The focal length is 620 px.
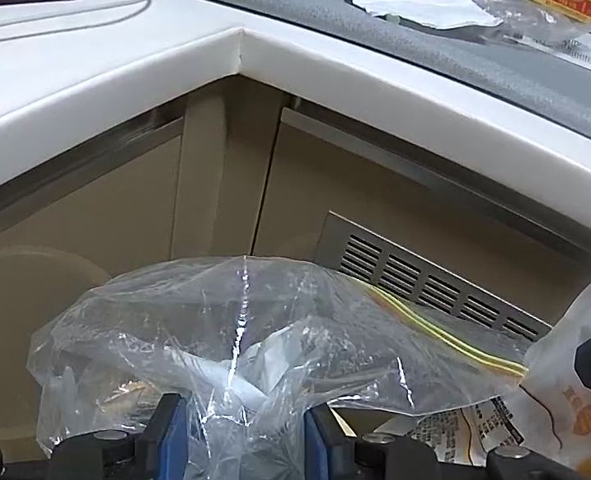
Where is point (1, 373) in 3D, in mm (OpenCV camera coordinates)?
(-201, 91, 380)

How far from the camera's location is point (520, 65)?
0.52 m

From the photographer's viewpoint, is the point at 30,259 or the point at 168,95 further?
the point at 168,95

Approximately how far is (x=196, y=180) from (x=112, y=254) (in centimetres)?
10.9

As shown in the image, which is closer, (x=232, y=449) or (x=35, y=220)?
(x=232, y=449)

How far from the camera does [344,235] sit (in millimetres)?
523

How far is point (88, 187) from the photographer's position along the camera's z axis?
0.39m

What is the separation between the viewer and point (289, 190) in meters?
0.53

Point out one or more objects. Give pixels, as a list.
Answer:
- clear plastic bag (246, 346)

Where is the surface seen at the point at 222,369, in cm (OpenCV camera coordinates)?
(-2.0, 3.6, 16.6)

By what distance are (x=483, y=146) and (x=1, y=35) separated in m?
0.34

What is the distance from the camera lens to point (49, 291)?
39.7 cm

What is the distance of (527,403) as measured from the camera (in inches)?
7.94

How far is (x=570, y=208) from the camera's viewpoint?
0.39 m

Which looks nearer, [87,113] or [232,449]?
[232,449]

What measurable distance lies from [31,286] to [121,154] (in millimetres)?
109

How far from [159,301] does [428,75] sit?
34.0 cm

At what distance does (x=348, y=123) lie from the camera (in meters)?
0.47
